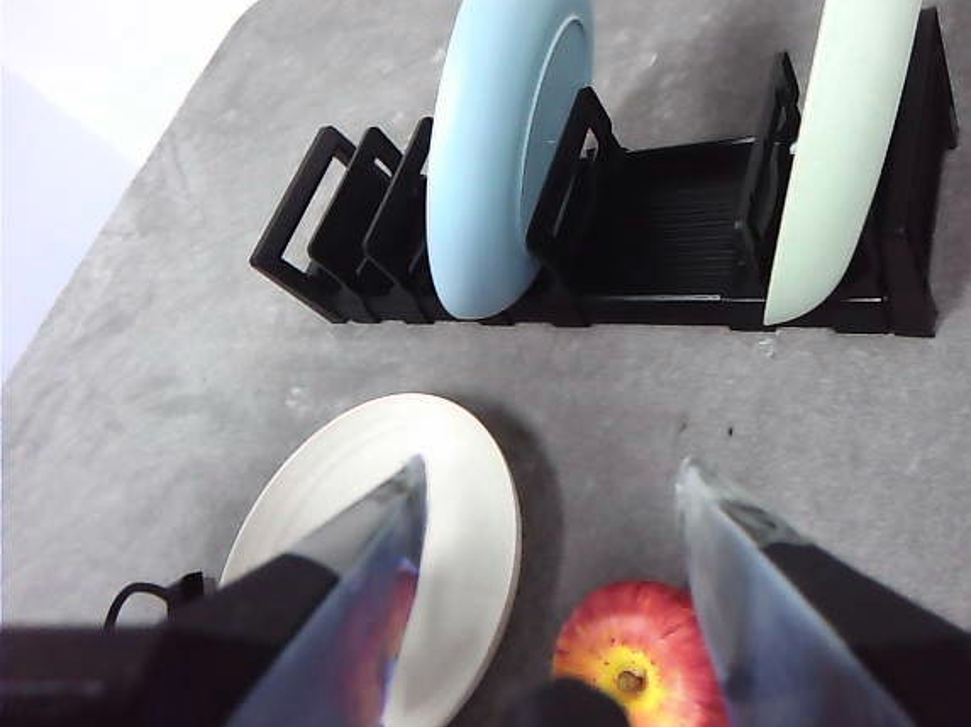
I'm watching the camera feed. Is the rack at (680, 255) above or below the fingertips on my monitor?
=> The rack at (680, 255) appears above the fingertips in the image.
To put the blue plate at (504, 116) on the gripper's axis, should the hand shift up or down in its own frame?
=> Move up.
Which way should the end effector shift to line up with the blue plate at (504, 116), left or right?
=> The blue plate at (504, 116)? left.
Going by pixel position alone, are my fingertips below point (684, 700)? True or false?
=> False.
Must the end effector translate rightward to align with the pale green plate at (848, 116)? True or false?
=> true
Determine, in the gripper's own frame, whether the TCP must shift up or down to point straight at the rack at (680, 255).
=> It's down in the gripper's frame.
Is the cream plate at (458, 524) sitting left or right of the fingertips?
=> I'd say left.
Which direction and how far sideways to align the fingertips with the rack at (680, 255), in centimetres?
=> About 7.0 cm right, I think.
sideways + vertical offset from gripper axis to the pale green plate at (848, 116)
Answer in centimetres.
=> Shift 8.6 cm right and 5.1 cm up.
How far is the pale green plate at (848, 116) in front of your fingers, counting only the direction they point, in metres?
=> The pale green plate at (848, 116): 0.119 m.
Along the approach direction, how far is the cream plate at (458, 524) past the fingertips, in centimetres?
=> Roughly 22.6 cm.
